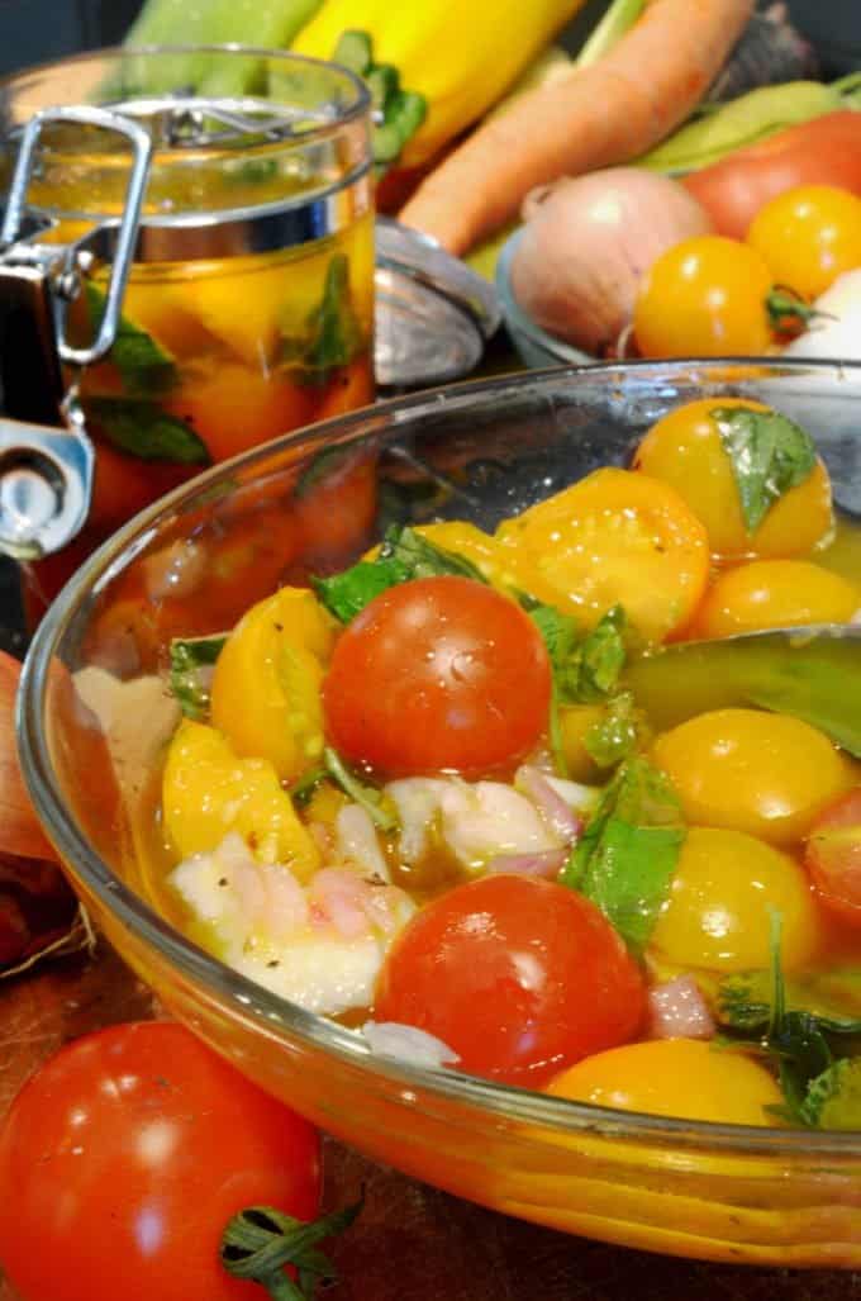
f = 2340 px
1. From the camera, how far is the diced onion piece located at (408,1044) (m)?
From the viewpoint of this photo, the diced onion piece located at (408,1044) is 0.265 m away.
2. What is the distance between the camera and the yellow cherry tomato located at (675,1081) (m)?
From the viewpoint of this photo, the yellow cherry tomato located at (675,1081) is 0.268 m away.
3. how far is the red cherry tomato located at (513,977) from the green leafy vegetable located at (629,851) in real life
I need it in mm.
Straight-line distance, the green leafy vegetable located at (629,851) to the red cherry tomato located at (513,977): 37 mm.
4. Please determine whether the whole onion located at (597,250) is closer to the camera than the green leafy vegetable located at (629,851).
no
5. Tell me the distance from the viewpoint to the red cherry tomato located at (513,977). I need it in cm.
Looking through the camera, the red cherry tomato located at (513,977) is about 27.4 cm away.
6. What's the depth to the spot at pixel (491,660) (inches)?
The distance between the lens and the spot at pixel (491,660) is 12.6 in.
